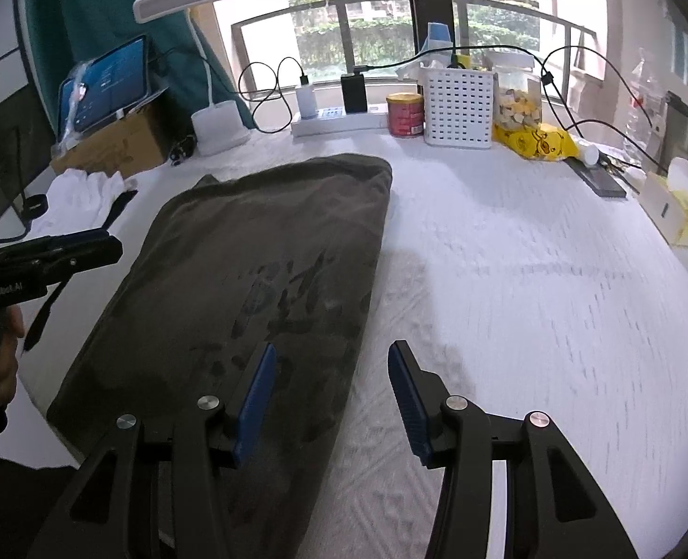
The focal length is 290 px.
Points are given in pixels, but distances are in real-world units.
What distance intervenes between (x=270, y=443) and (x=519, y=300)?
18.5cm

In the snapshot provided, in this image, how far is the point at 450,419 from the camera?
0.072m

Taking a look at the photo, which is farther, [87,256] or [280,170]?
[280,170]

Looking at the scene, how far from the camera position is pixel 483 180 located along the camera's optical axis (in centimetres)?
28.5

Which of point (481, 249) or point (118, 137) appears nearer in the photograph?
point (481, 249)

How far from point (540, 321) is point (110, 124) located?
67.5 cm

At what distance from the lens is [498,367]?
0.154 metres

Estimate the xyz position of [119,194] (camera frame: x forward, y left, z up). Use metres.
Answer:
(0.364, 0.374, 0.141)

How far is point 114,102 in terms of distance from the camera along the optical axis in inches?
13.13

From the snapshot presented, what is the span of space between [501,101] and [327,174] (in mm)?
257

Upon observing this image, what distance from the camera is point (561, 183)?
0.870ft

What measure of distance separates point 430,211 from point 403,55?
1.827 m

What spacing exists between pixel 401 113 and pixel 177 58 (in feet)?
1.373

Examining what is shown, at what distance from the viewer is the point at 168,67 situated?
14.22 inches

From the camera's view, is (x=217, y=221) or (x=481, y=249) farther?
(x=217, y=221)

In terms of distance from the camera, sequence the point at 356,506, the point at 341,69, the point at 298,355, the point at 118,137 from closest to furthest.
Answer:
the point at 356,506 → the point at 298,355 → the point at 118,137 → the point at 341,69

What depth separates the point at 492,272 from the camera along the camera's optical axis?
0.202m

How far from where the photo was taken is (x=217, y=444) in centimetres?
6.2

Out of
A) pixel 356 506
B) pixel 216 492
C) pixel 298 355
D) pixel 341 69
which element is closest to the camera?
pixel 216 492

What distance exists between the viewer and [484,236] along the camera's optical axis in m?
0.228

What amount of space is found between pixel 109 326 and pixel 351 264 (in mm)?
205

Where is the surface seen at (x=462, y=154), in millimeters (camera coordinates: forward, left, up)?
(331, -156, 161)

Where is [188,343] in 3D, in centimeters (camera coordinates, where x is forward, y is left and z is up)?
(17.5, 10.5, -4.5)
